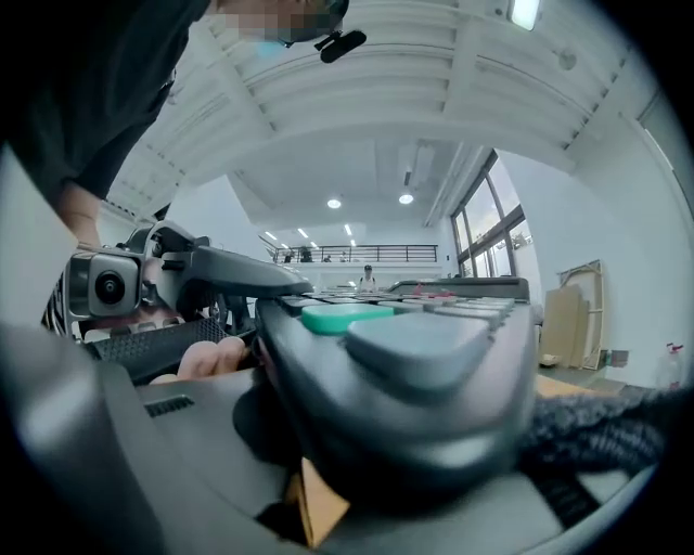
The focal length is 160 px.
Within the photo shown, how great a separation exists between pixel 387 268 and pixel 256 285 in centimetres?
666.1

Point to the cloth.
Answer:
(613, 427)

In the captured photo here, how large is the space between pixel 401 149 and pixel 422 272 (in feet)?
14.734

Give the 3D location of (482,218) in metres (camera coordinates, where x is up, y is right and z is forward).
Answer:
(1.550, 3.766, 3.675)

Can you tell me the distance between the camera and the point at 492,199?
3098 mm

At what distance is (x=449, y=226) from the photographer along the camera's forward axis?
5.502 metres

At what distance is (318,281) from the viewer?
7282mm

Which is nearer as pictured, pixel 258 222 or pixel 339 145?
pixel 339 145

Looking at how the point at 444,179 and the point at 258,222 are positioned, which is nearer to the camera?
the point at 444,179

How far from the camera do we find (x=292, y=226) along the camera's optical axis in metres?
7.292

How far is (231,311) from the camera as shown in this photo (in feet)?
5.184

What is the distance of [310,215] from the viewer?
7082 millimetres

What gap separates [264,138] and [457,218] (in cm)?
625.7

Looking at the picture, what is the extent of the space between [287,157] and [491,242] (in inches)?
249.29

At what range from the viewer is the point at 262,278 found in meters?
0.112

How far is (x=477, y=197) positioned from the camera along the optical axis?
377.2cm

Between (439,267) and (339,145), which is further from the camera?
(439,267)

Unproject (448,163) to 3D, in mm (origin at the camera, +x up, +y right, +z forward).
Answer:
(3390, 3096, 3961)
